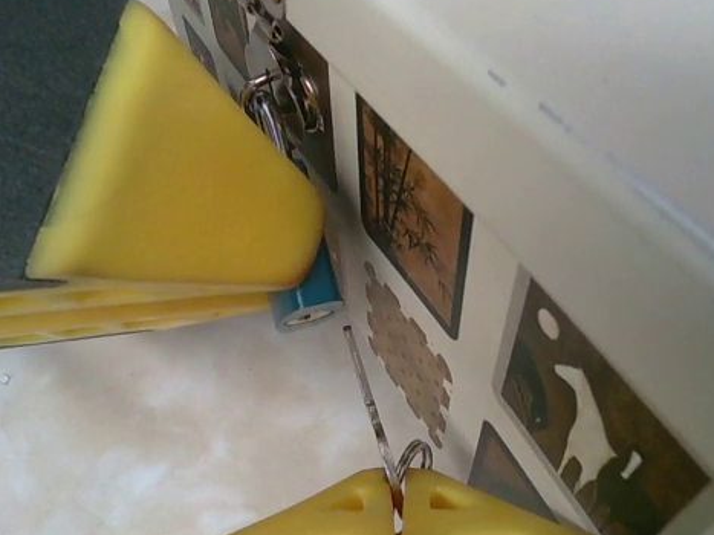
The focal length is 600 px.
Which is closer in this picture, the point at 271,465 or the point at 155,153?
the point at 155,153

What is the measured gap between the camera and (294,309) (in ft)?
0.324

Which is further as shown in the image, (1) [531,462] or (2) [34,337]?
(2) [34,337]

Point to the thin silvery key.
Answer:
(367, 392)

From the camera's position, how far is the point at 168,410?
181 millimetres

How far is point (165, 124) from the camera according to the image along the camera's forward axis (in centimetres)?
7.2

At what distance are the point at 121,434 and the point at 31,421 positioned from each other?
33 mm

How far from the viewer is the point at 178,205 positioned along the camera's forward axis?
0.074 metres

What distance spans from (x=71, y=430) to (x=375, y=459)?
96 mm

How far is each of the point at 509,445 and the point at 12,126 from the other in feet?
0.238

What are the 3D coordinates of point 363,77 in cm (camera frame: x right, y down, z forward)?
(0.1, -2.4, 7.8)

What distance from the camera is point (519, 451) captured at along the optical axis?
0.268 ft

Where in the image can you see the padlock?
(306, 297)

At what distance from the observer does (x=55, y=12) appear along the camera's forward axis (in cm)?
7.0

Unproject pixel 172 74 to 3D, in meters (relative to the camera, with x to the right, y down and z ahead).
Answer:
(-0.022, -0.023, 0.073)

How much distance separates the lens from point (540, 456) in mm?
76

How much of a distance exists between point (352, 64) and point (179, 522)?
0.436 ft

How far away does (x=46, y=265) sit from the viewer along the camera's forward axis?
6.4cm

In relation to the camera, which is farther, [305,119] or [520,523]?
[305,119]
